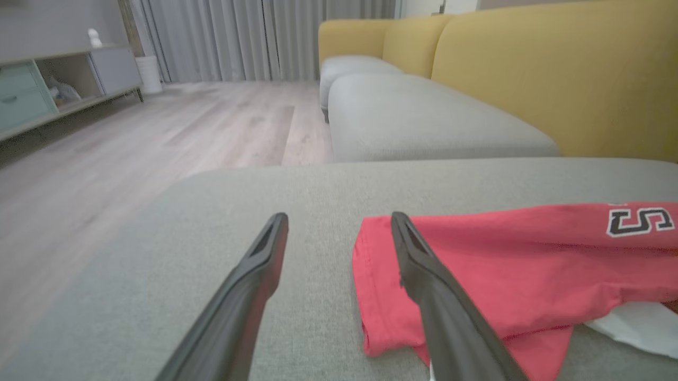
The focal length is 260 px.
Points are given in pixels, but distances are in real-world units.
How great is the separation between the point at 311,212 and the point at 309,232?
0.118ft

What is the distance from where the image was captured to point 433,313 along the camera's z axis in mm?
70

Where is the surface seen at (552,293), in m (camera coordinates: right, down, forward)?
(0.163, 0.070, 0.191)

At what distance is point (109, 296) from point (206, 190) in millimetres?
187

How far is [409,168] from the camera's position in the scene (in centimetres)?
42.9

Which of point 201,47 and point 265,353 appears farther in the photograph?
point 201,47

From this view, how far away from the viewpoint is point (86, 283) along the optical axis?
0.254 meters

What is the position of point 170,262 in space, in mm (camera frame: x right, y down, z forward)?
(-175, 63, 266)

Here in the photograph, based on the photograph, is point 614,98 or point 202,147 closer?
point 614,98

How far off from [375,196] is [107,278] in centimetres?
31.3

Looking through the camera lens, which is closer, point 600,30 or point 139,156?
point 600,30

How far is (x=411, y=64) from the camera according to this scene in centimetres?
176.5

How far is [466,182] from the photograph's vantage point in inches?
14.88

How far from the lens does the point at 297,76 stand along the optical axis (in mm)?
3404

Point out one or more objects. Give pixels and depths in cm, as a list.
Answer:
- garment (530, 269): 20.8 cm

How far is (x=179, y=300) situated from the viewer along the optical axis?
8.88 inches

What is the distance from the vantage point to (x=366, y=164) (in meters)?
0.452

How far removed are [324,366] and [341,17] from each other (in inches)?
148.40
